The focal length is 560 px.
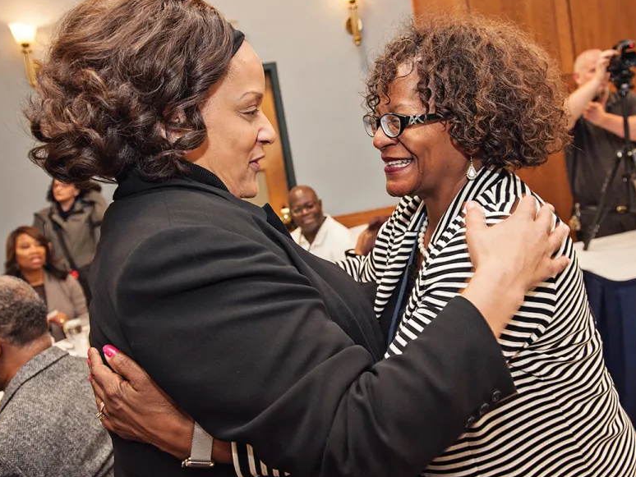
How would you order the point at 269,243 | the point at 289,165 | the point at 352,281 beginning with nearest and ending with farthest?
the point at 269,243, the point at 352,281, the point at 289,165

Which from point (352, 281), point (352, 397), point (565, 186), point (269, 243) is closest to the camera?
point (352, 397)

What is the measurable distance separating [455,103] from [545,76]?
0.75ft

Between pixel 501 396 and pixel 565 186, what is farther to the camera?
pixel 565 186

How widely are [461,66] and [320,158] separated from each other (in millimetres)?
5136

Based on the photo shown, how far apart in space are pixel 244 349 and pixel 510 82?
2.62 feet

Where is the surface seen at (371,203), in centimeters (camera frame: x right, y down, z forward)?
(61, -40, 641)

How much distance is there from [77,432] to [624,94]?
335 cm

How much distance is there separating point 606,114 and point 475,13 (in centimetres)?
254

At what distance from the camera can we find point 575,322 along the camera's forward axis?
109cm

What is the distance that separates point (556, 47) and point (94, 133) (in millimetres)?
5311

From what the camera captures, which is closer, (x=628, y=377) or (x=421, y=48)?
(x=421, y=48)

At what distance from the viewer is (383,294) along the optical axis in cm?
140

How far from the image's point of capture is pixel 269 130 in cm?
108

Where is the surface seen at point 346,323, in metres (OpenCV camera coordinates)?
(0.05, 0.15, 0.99)

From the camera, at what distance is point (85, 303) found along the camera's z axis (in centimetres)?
398

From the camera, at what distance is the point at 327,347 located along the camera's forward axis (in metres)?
0.79

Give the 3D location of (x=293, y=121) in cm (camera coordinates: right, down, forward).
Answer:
(-27, -129, 620)

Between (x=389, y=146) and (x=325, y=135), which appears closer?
(x=389, y=146)

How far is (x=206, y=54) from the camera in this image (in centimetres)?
93

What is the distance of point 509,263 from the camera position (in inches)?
35.7

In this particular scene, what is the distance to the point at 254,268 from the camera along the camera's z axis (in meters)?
0.79

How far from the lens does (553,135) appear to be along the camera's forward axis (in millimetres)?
1236
